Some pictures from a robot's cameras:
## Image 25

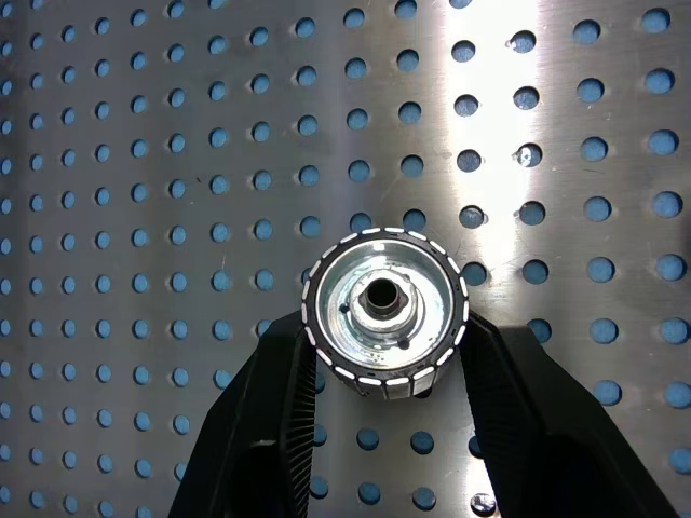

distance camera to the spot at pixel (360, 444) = 136 mm
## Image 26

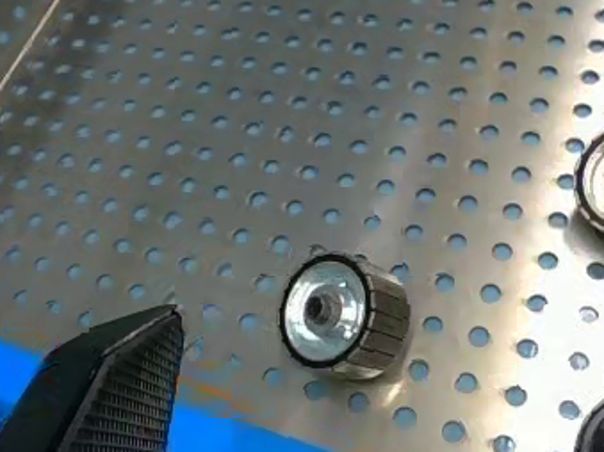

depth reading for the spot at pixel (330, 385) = 249 mm
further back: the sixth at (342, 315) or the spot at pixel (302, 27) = the spot at pixel (302, 27)
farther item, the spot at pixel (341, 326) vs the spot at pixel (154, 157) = the spot at pixel (154, 157)
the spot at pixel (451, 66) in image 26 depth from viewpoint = 302 mm
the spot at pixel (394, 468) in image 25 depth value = 133 mm
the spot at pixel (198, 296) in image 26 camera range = 285 mm
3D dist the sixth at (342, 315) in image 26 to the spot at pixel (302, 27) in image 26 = 167 mm
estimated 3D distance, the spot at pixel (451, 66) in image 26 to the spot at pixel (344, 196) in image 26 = 76 mm
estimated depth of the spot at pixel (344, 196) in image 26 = 287 mm
